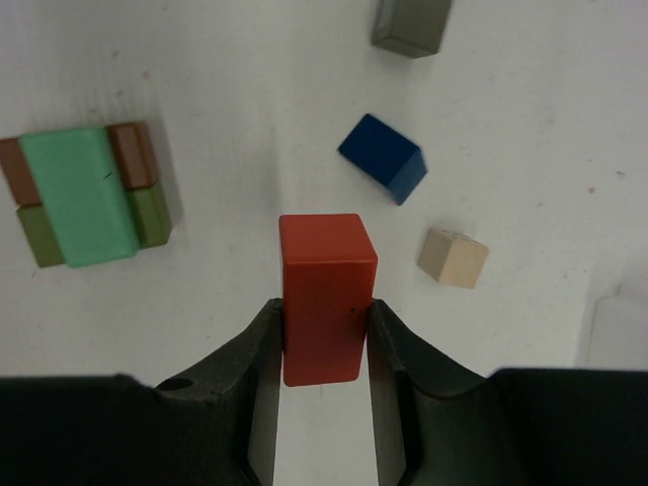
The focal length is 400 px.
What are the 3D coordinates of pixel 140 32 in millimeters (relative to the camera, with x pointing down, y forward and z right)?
(-106, 193, -94)

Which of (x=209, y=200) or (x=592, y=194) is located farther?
(x=592, y=194)

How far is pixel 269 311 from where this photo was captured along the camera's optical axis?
125 mm

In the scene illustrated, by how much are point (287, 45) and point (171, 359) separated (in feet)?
0.66

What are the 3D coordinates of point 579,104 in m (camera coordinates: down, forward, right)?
(-0.100, 0.273, 0.172)

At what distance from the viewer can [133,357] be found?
24.5cm

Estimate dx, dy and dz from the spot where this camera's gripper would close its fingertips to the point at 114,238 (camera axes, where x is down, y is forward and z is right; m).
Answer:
(-0.023, 0.030, -0.097)

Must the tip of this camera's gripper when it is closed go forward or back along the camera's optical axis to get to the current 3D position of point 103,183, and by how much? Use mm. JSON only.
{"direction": "forward", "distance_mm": 21}

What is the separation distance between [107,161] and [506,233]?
0.845 feet

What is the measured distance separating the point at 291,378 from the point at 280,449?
0.19 meters

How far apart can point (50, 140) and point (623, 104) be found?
350 mm

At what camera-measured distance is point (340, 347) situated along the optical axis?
14.0cm

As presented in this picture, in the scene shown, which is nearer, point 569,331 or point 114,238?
point 114,238

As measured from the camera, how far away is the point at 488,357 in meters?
0.33

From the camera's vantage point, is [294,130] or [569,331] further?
[569,331]

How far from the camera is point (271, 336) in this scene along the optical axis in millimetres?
111

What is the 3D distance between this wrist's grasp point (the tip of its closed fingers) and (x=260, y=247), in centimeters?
10.6

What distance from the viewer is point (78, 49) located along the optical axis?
18.8cm

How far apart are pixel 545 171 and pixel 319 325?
0.762 ft

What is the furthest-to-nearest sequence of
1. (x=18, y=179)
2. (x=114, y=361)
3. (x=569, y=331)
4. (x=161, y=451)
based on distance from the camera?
(x=569, y=331), (x=114, y=361), (x=18, y=179), (x=161, y=451)

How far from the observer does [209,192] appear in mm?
226

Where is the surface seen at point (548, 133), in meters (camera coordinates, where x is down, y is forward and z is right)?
(-0.081, 0.274, 0.150)

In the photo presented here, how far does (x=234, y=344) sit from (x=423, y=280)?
20.9 cm

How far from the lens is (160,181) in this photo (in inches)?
8.37

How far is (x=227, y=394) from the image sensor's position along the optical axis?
0.210ft

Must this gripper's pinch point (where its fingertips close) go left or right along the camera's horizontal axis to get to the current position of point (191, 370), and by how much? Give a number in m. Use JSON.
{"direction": "left", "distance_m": 0.028}

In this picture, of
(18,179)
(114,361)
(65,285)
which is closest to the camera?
(18,179)
